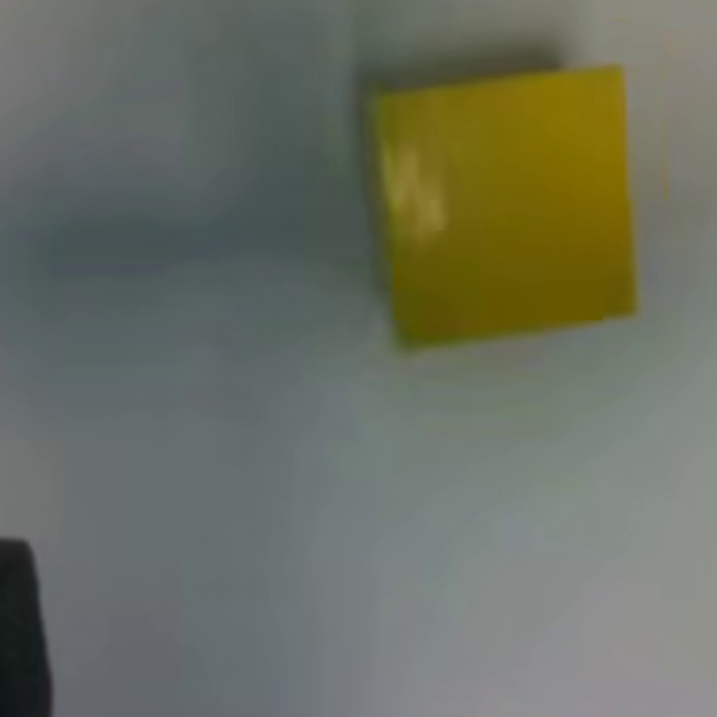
how far forward must the claw go to be level with the yellow cube at column 506, row 203
Answer: 6.7 cm
To aim at the yellow cube at column 506, row 203, where should the TCP go, across and up or down?
Answer: Right 0.9 cm, up 2.0 cm
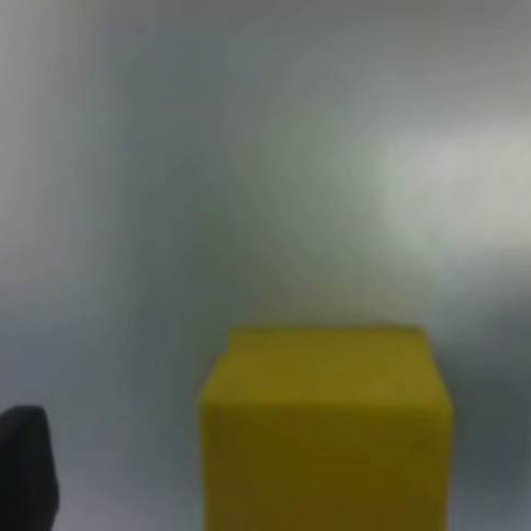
To aim at the yellow cube, where should the TCP go, across and up or down?
Answer: Right 0.0 cm, up 0.6 cm
